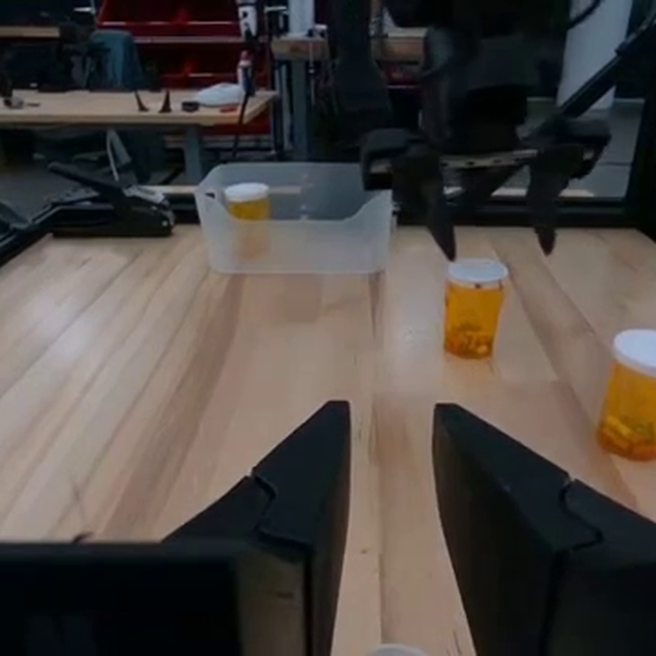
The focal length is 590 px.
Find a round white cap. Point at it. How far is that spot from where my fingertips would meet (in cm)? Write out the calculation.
Where the fingertips would meet: pixel (403, 437), depth ≈ 11.0 cm
Round white cap: pixel (472, 272), depth ≈ 43.3 cm
Ahead = object depth − fingertip depth = 43.3 − 11.0 = 32.3 cm
Right of the fingertips ≈ 8.1 cm
Down from the fingertips ≈ -6.4 cm
Distance = √(ahead² + right² + down²) = √(32.3² + 8.1² + (-6.4)²) = 33.9 cm
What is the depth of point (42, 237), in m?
0.70
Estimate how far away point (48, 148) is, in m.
3.60
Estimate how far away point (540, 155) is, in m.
0.43
